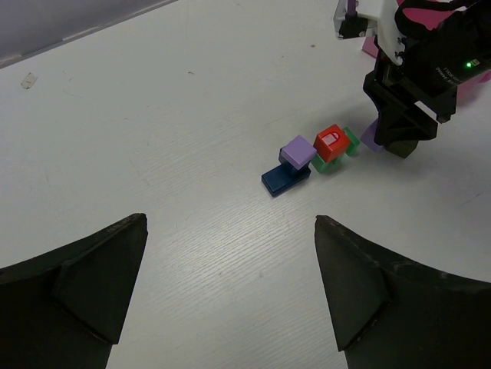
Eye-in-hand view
Would a small move of the gripper to the camera's left take it farther from the cube at (277, 181)?

yes

Would cropping away the right half of the photo leave the green block at (355, 142) in it?

no

Which way would a fan aimed from the cube at (277, 181) at the green block at (355, 142) push the air, left or right as seen by the camera?

right

